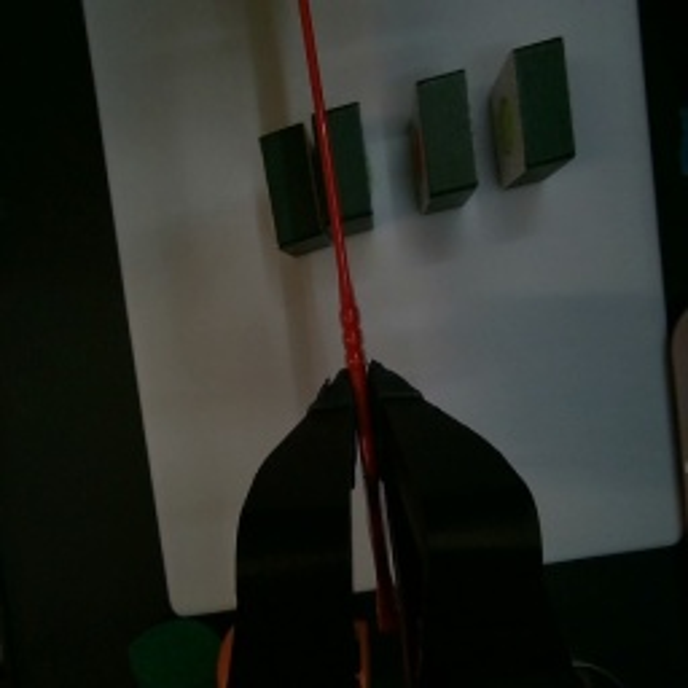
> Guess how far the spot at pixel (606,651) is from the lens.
9.0 in
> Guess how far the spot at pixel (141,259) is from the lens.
9.3 in
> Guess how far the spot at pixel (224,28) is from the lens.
8.8 in
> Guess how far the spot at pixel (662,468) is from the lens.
8.7 in
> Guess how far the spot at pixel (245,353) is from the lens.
9.2 in
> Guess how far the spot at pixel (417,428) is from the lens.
3.8 in
